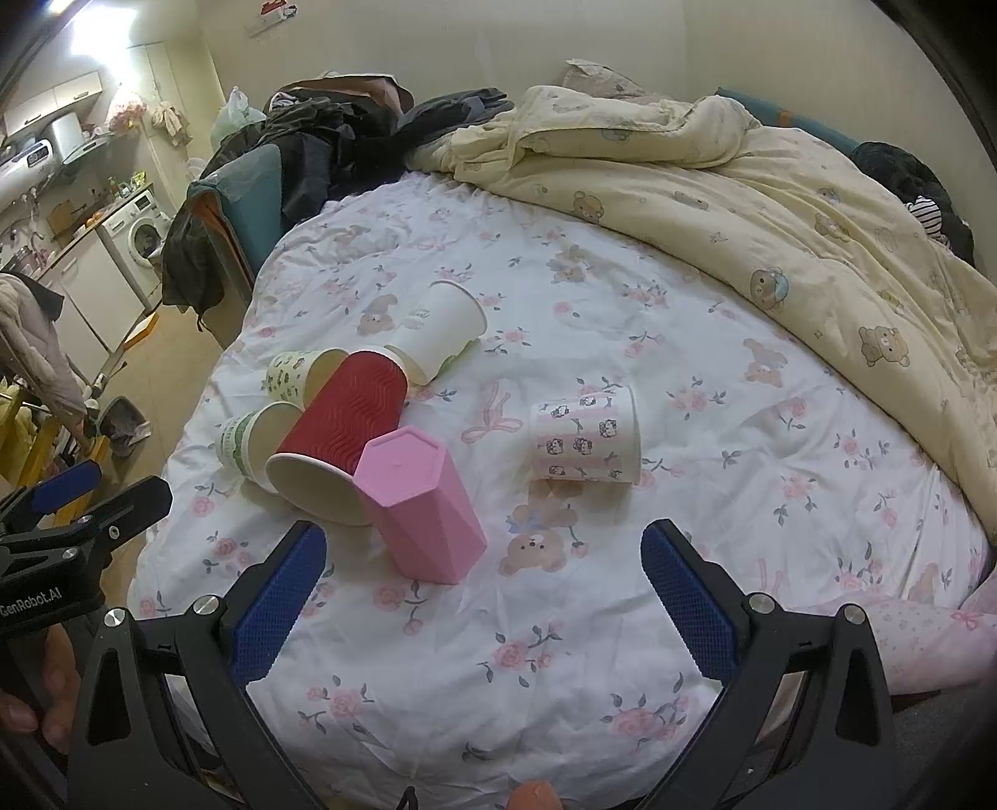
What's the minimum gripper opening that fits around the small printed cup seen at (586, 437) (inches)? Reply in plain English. I'd estimate 2.7 in.
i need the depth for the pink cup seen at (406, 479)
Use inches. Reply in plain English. About 7.3 in from the camera.
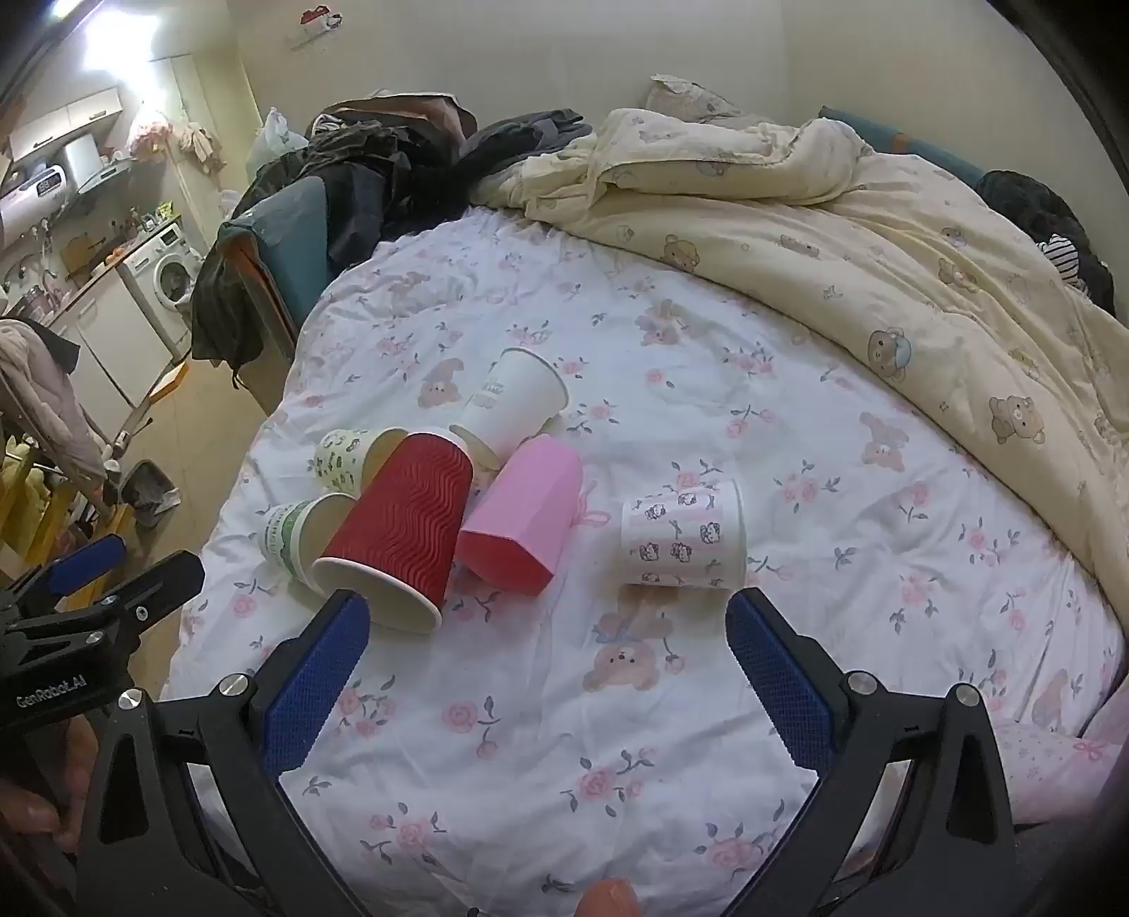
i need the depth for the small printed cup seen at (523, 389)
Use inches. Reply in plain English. About 12.7 in from the camera.
